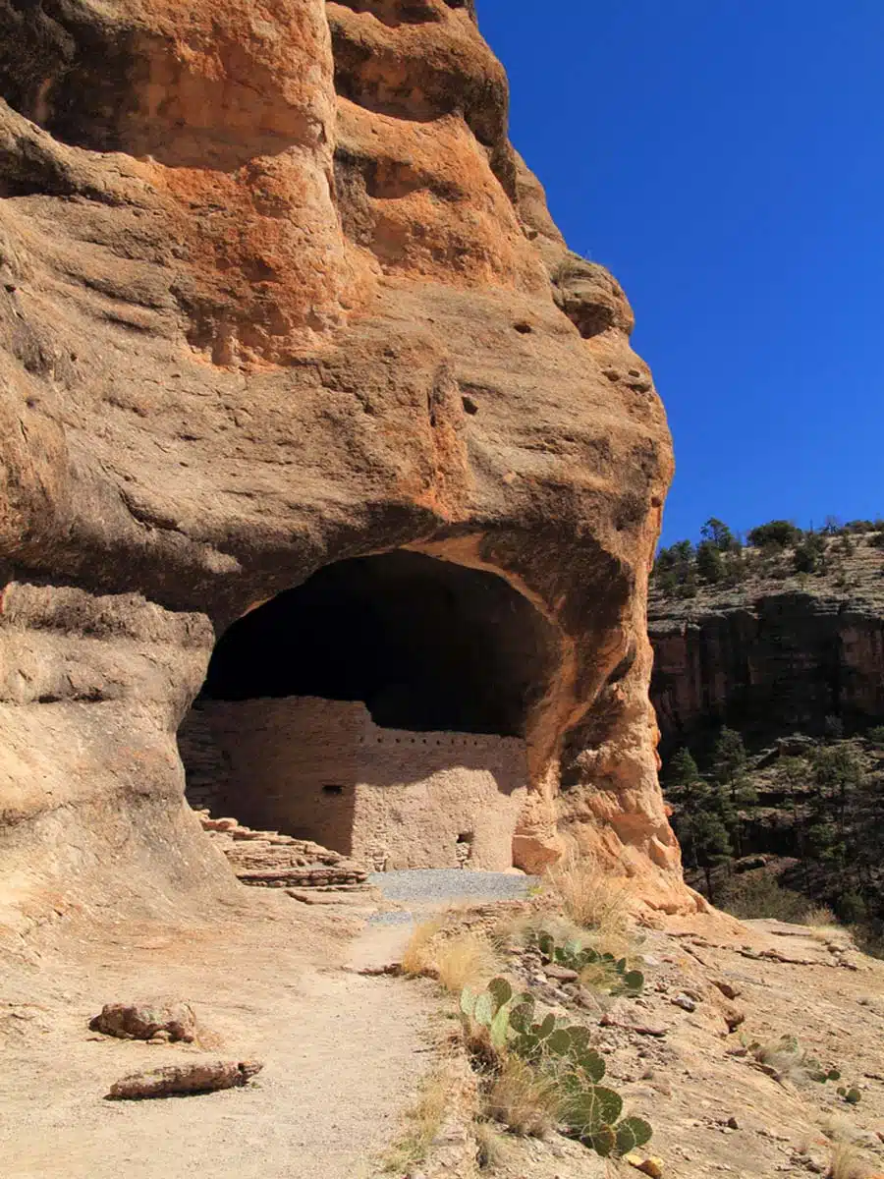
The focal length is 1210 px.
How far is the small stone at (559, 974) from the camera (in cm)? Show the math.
Edges: (543, 970), (578, 979)
True span ~ 24.3 cm
Apparent span = sqrt((578 - 543)**2 + (979 - 970)**2) = 36 px
Depth = focal length * true span / apparent span = 1210 * 24.3 / 36 = 816.8 cm
